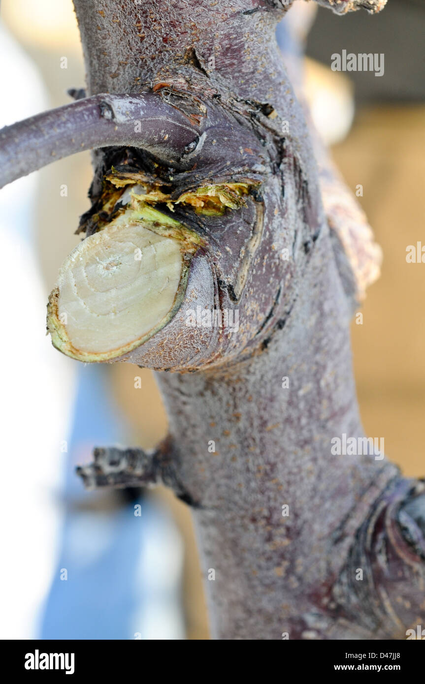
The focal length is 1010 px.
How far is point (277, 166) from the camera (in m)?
0.19
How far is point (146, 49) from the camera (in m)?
0.19
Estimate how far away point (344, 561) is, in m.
0.23
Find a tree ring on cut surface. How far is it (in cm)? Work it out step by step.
Position in the image: (117, 290)
Opposite edges: (58, 349), (177, 233)
Apparent span = √((177 - 58)² + (349 - 233)²) = 166 px
Real span ≈ 2.9 cm
Distance from the camera = focal length · real span / apparent span = 1010 · 2.9 / 166 = 17.6 cm
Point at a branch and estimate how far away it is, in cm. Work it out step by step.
Position in the image: (134, 468)
Opposite edges: (77, 467), (175, 471)
Apparent span = √((175 - 77)² + (471 - 467)²) = 98 px
Real span ≈ 2.3 cm
Distance from the camera = focal length · real span / apparent span = 1010 · 2.3 / 98 = 23.7 cm
